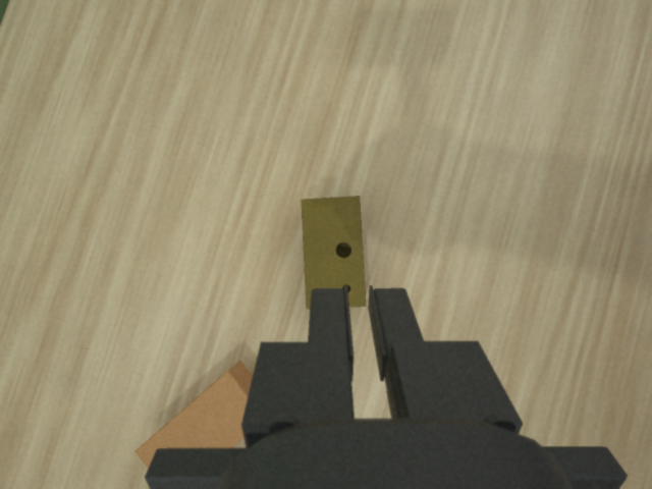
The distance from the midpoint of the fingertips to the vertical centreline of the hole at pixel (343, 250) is 2 cm.
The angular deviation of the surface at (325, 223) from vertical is 90 degrees.
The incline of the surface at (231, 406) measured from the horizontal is 0 degrees.
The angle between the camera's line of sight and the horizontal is 85 degrees.
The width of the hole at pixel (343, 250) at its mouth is 1 cm.
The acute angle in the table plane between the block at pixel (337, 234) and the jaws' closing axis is 87 degrees.
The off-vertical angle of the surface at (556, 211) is 90 degrees.
